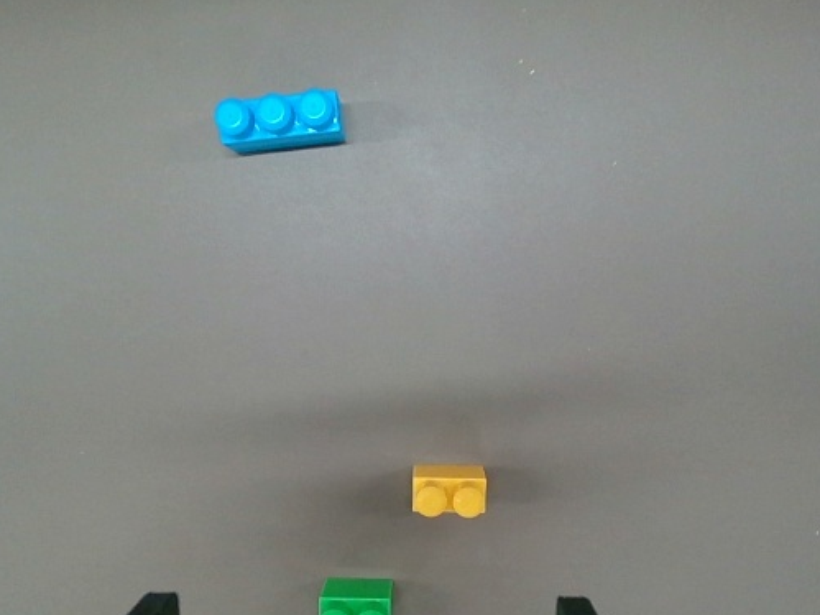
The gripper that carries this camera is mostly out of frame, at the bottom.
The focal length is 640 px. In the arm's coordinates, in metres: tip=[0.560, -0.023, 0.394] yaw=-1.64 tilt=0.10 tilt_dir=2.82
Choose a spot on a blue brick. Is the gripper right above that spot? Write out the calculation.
Blue brick: at (276, 122)
Spot straight below the gripper: (410, 357)
Gap right in the picture ~ -0.098 m
Gap up in the picture ~ 0.193 m
Picture right, in the arm's axes = (cos(yaw), sin(yaw)) = (cos(-1.64), sin(-1.64)) = (-0.069, -0.998)
Picture up, in the arm's axes = (-sin(yaw), cos(yaw)) = (0.998, -0.069)
Move = gap right * picture right + gap up * picture up = -0.098 * (-0.069, -0.998) + 0.193 * (0.998, -0.069) = (0.199, 0.084) m
New position = tip + move = (0.560, -0.023) + (0.199, 0.084) = (0.759, 0.061) m
Length of the move = sqrt(0.199**2 + 0.084**2) = 0.216 m
Lined up (within 0.02 m)? 0.216 >= 0.02, so no
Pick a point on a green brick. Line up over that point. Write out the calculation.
Green brick: at (352, 604)
Spot straight below the gripper: (410, 357)
Gap right in the picture ~ -0.054 m
Gap up in the picture ~ -0.213 m
Picture right, in the arm's axes = (cos(yaw), sin(yaw)) = (cos(-1.64), sin(-1.64)) = (-0.069, -0.998)
Picture up, in the arm's axes = (-sin(yaw), cos(yaw)) = (0.998, -0.069)
Move = gap right * picture right + gap up * picture up = -0.054 * (-0.069, -0.998) + (-0.213) * (0.998, -0.069) = (-0.209, 0.069) m
New position = tip + move = (0.560, -0.023) + (-0.209, 0.069) = (0.351, 0.046) m
Length of the move = sqrt((-0.209)**2 + 0.069**2) = 0.220 m
Lined up already (within 0.02 m)? 0.220 >= 0.02, so no
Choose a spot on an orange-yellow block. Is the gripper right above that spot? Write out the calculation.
Orange-yellow block: at (444, 489)
Spot straight below the gripper: (410, 357)
Gap right in the picture ~ 0.028 m
Gap up in the picture ~ -0.107 m
Picture right, in the arm's axes = (cos(yaw), sin(yaw)) = (cos(-1.64), sin(-1.64)) = (-0.069, -0.998)
Picture up, in the arm's axes = (-sin(yaw), cos(yaw)) = (0.998, -0.069)
Move = gap right * picture right + gap up * picture up = 0.028 * (-0.069, -0.998) + (-0.107) * (0.998, -0.069) = (-0.109, -0.021) m
New position = tip + move = (0.560, -0.023) + (-0.109, -0.021) = (0.451, -0.044) m
Length of the move = sqrt((-0.109)**2 + (-0.021)**2) = 0.111 m
Lined up (within 0.02 m)? 0.111 >= 0.02, so no
